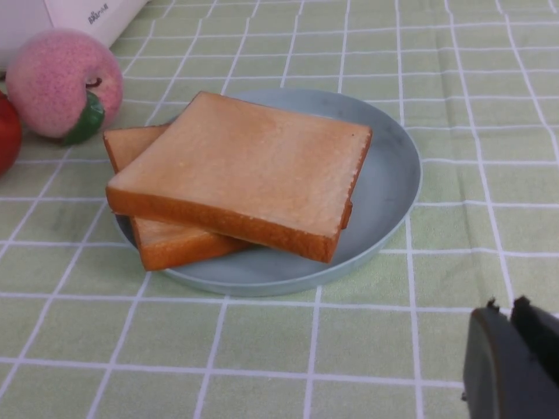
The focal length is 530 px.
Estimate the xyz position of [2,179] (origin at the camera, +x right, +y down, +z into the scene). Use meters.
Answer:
(-0.195, -0.021, 0.383)

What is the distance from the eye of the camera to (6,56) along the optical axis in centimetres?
44.4

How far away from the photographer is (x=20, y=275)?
12.20 inches

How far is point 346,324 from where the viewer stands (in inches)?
10.21

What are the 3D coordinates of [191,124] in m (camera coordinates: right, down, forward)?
(-0.052, -0.051, 0.319)

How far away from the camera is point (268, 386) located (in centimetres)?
24.0

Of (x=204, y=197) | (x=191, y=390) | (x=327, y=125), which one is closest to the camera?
(x=191, y=390)

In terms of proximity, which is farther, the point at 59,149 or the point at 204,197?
the point at 59,149

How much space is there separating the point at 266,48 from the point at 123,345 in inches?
12.65

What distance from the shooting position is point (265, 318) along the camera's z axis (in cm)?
26.8

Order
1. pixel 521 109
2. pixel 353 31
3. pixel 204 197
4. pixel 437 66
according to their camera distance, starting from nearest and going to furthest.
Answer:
pixel 204 197 < pixel 521 109 < pixel 437 66 < pixel 353 31

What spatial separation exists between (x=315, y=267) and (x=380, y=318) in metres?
0.045

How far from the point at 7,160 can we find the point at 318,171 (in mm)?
217

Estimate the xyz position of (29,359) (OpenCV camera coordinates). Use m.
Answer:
(-0.123, 0.074, 0.266)

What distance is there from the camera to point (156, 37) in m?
0.533

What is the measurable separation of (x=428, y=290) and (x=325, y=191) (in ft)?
0.242

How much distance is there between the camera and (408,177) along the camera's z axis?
32.2 centimetres

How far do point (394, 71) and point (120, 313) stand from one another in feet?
0.955

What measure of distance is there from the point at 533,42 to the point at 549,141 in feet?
0.475

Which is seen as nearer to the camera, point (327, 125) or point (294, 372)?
point (294, 372)

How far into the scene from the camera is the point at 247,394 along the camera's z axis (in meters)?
0.238

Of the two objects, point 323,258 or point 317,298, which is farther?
point 317,298

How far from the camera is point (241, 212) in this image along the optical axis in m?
0.260
